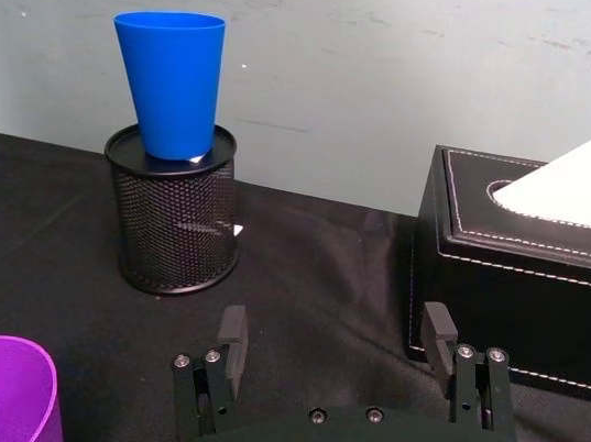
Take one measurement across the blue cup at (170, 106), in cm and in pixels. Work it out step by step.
True size ≈ 9.6 cm
Edges: (170, 12), (170, 159)
Size in pixels = 159 - 12 = 147 px
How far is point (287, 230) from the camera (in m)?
0.374
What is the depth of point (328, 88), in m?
0.652
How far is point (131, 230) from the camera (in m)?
0.279
